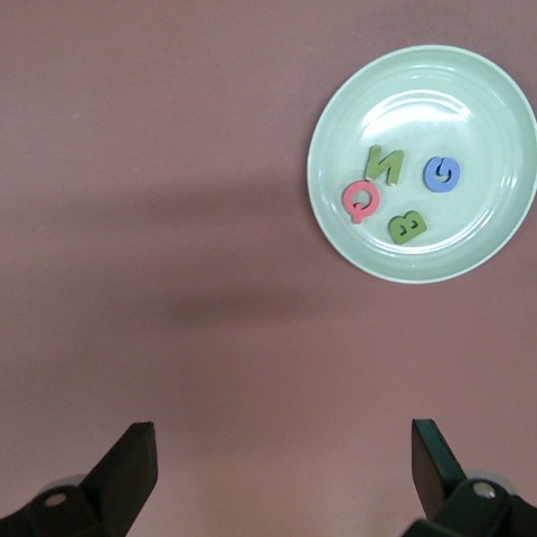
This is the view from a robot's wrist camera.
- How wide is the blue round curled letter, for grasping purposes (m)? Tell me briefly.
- Close to 0.032 meters.
